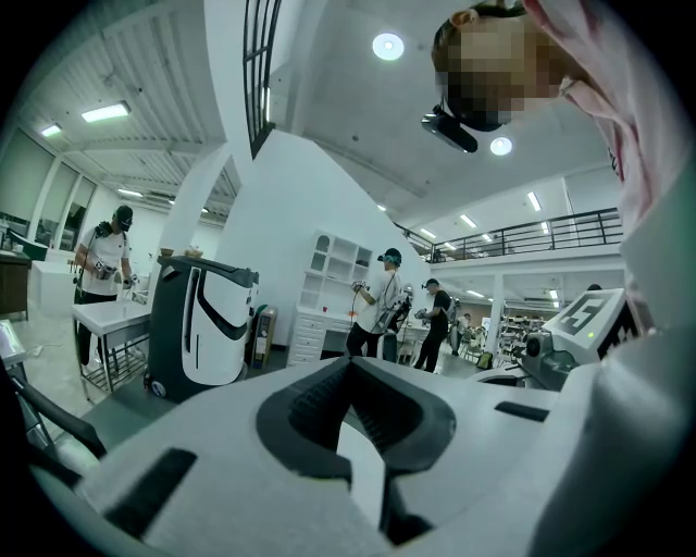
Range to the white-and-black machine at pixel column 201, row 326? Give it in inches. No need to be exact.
About 31 in.

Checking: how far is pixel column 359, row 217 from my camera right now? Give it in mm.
About 2770 mm.

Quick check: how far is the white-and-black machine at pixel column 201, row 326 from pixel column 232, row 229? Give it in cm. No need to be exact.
About 176 cm.

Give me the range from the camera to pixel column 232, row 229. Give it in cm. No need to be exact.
About 203 cm.

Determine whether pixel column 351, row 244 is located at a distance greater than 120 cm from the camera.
Yes.

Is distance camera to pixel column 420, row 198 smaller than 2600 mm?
No.

